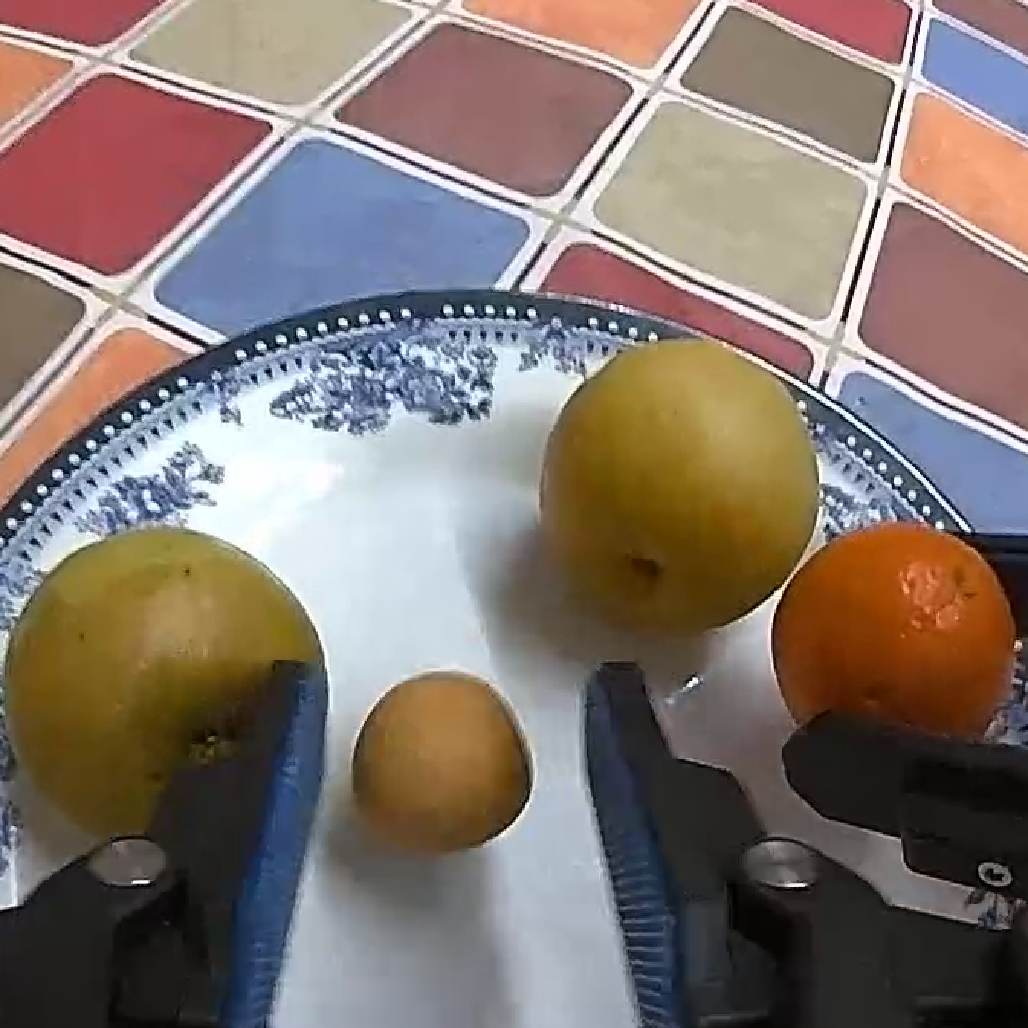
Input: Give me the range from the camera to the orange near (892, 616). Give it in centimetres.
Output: 12.9 centimetres
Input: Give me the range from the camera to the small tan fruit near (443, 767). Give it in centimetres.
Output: 12.4 centimetres
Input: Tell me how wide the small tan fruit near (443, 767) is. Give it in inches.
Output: 1.0 inches
